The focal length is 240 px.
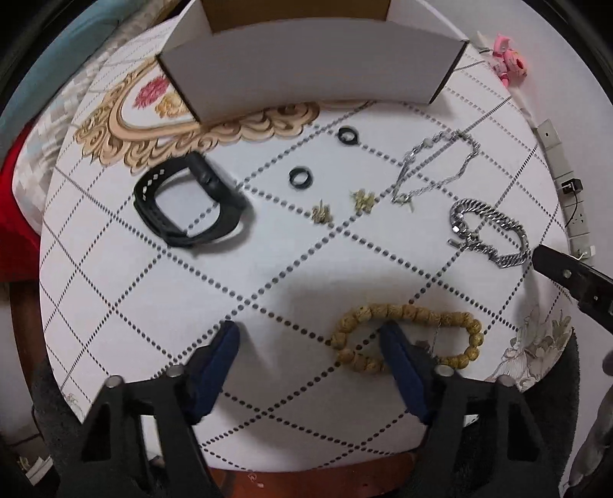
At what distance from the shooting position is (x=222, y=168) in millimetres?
131

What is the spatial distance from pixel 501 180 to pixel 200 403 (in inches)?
9.04

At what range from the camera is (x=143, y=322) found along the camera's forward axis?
12.1cm

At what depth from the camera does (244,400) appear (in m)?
0.116

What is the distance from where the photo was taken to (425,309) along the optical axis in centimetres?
11.6

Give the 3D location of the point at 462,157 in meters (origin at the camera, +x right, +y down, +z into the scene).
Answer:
(0.112, -0.075, 0.132)

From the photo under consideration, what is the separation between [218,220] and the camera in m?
0.107

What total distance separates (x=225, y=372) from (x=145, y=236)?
0.102 meters

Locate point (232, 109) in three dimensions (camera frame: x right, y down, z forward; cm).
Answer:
(-5.2, -10.3, 13.0)

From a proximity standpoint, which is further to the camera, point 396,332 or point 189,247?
point 189,247

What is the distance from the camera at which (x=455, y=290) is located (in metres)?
0.122

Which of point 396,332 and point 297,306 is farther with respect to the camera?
point 297,306

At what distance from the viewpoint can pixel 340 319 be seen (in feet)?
0.390

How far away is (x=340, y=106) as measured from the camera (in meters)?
0.136

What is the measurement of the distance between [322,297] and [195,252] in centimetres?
7.7

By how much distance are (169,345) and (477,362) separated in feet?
0.653
